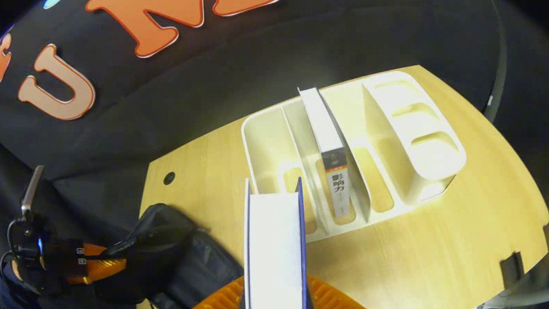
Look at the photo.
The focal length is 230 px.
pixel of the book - [273, 278]
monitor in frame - N
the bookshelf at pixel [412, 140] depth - 0.310 m
